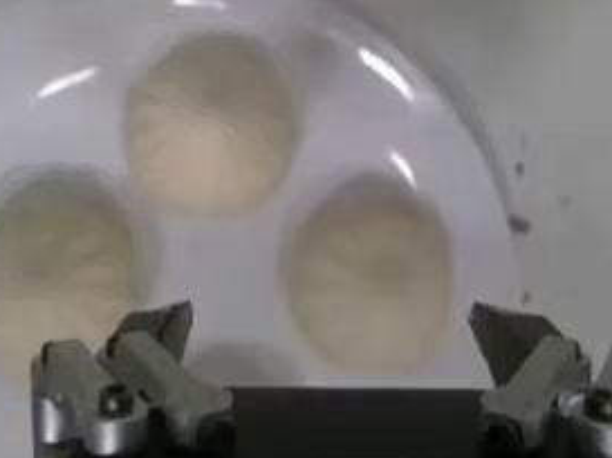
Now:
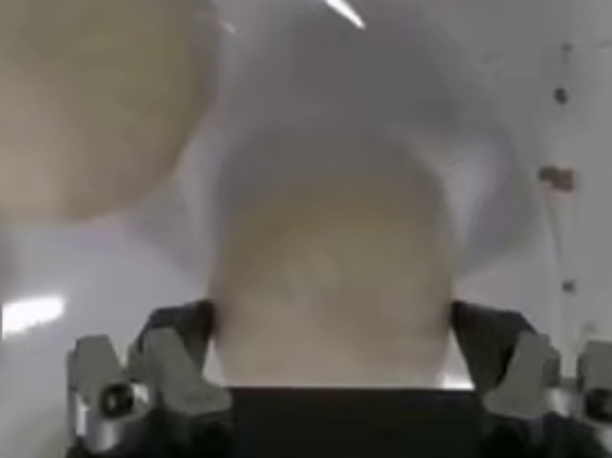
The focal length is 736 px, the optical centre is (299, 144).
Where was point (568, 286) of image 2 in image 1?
[527, 298]
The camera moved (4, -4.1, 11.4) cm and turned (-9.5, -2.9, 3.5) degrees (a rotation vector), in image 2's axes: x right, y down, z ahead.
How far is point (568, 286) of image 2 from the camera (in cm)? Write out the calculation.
Same point in image 1: (527, 298)
Lens distortion: small
Corrected for the turn = (527, 298) rotated by (9.5, 2.9, -3.5) degrees = (569, 160)
Parallax in y = 160 - 286 = -126 px
Pixels from centre = 160 - 144 = 16 px
Depth = (focal length * move down - pixels from centre * move ahead) / parallax = (736 * (-4.1) - 16 * 11.4) / (-126) = (-3017.6 - 182.4) / (-126) = -3200 / (-126) = 25.4 cm
